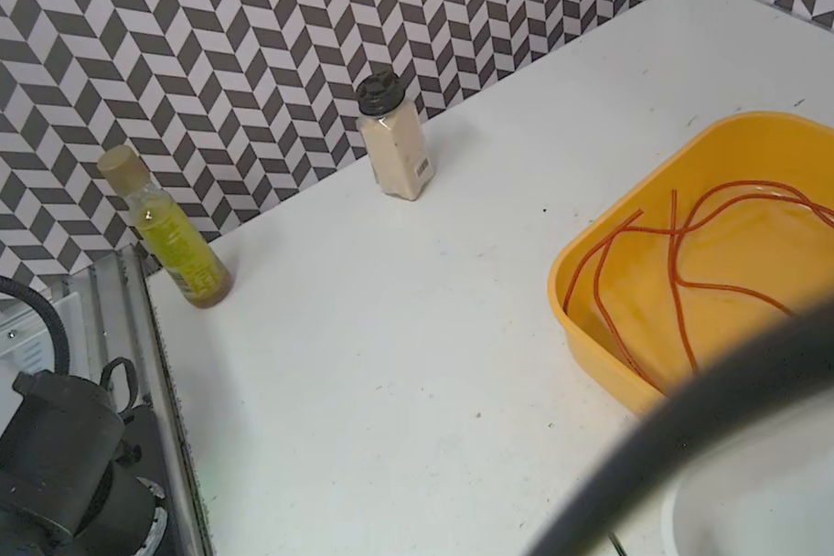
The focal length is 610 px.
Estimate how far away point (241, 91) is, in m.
0.62
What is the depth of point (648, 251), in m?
0.50
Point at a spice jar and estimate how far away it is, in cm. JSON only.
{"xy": [397, 142], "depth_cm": 57.2}
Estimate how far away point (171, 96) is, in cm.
59.7
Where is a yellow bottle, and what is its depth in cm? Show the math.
Position in the image: (173, 236)
Edge pixels: (105, 150), (219, 301)
Span in pixels = √((219 - 105)² + (301 - 150)²) = 189 px
True span ≈ 17.3 cm
Depth = focal length · true span / span in pixels = 610 · 17.3 / 189 = 55.8 cm
